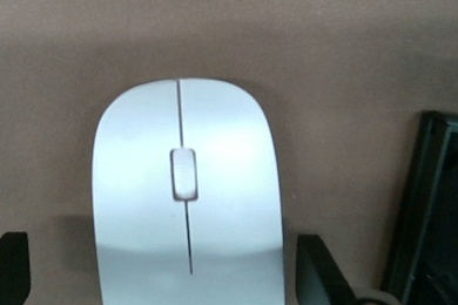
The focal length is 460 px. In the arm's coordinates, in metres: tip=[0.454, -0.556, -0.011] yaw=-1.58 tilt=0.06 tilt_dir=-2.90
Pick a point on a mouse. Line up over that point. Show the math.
Mouse: at (186, 202)
Where the gripper would land: (163, 261)
Gap right in the image ≈ 0.010 m
Gap up in the image ≈ 0.035 m
Image right, in the arm's axes = (cos(yaw), sin(yaw)) = (cos(-1.58), sin(-1.58)) = (-0.009, -1.000)
Image up, in the arm's axes = (-sin(yaw), cos(yaw)) = (1.000, -0.009)
Move = gap right * image right + gap up * image up = 0.010 * (-0.009, -1.000) + 0.035 * (1.000, -0.009) = (0.035, -0.010) m
Target = tip + move = (0.454, -0.556) + (0.035, -0.010) = (0.489, -0.566) m
Length of the move = sqrt(0.035^2 + (-0.010)^2) = 0.036 m
Lined up to begin with (within 0.02 m)? 0.036 >= 0.02, so no
